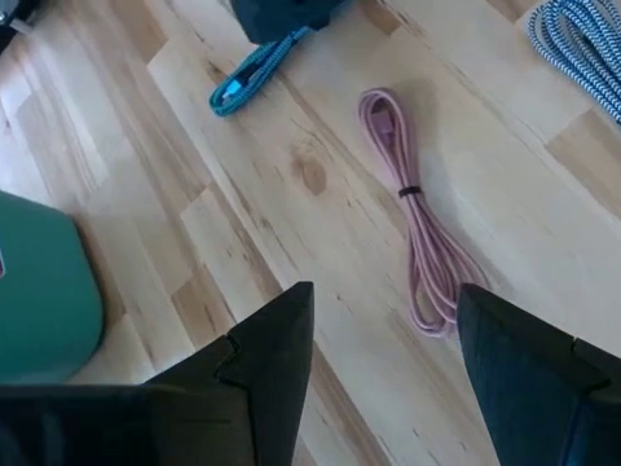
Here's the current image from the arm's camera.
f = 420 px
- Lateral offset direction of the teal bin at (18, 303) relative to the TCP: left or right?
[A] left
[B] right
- A
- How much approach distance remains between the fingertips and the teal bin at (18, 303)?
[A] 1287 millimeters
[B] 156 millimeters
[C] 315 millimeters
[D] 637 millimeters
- B
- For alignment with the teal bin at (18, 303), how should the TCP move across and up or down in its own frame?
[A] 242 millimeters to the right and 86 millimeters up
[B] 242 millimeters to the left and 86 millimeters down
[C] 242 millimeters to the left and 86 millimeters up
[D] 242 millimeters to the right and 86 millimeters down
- B
